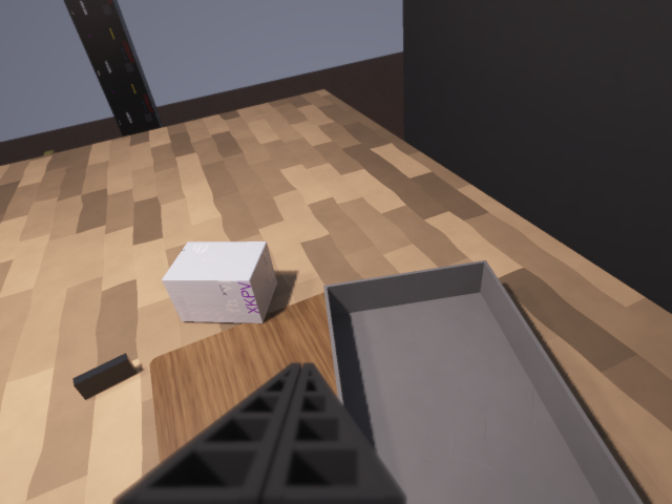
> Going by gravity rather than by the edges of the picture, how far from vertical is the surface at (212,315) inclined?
0°
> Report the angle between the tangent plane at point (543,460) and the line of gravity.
90°
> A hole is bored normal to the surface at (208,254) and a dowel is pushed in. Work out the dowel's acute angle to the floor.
90°
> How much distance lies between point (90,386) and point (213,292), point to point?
144 mm
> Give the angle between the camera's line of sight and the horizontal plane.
37°
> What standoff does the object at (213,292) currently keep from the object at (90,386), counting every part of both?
67 mm
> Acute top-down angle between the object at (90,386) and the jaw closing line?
32°
